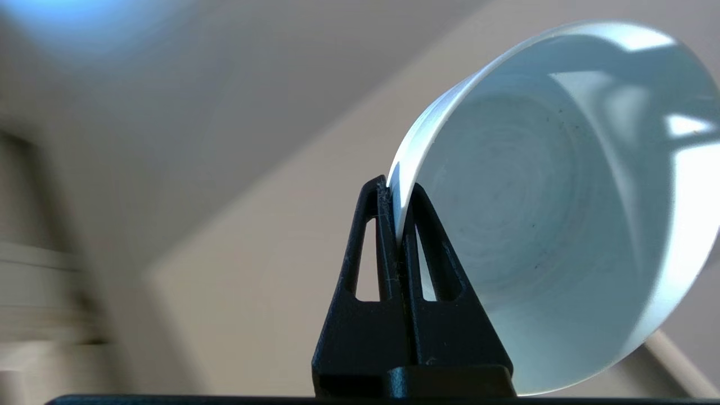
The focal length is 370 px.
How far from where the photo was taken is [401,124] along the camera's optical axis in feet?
1.102

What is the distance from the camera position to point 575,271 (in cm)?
18.0

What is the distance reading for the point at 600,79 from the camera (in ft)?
0.472

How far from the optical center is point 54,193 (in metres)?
0.344

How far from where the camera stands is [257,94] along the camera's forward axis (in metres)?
0.359

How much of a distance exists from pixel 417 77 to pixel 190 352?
31.1 cm

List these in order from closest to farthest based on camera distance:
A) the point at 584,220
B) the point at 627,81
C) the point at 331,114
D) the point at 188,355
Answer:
1. the point at 627,81
2. the point at 584,220
3. the point at 188,355
4. the point at 331,114

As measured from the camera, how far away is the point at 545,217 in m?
0.181

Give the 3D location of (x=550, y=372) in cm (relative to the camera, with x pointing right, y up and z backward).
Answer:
(8.3, -7.1, -15.8)

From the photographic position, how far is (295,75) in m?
0.363

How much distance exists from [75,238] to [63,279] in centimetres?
3.6

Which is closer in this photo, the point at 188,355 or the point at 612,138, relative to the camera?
the point at 612,138

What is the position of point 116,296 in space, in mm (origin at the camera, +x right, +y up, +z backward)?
(-204, -73, -306)

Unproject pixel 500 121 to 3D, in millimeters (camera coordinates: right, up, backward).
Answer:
(61, 38, -157)

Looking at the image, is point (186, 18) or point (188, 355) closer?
point (188, 355)

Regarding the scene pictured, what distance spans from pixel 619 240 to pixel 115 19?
520 millimetres

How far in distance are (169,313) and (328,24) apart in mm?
317

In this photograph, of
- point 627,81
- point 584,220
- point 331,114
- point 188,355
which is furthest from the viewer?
point 331,114

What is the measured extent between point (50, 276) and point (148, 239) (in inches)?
3.52

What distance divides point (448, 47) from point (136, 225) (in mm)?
338

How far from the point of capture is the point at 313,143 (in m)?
0.336

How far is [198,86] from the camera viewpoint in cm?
36.9

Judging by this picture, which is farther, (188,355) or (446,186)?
(188,355)
